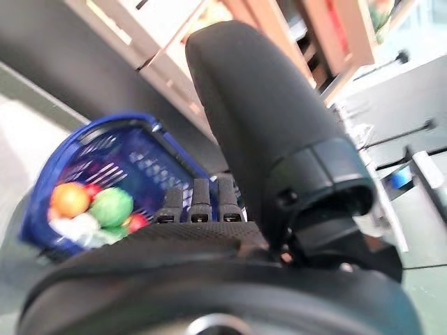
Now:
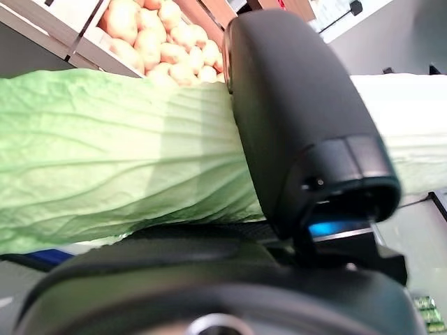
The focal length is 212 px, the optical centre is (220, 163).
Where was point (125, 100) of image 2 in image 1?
hidden
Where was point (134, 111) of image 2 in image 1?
hidden
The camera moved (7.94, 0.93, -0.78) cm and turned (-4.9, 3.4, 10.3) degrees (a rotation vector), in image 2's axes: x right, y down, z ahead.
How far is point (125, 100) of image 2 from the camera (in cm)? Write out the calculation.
Match in image 1: hidden, so can't triangulate
Depth: about 10.8 cm
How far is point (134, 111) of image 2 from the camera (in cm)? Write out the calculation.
Match in image 1: hidden, so can't triangulate
Depth: about 10.5 cm
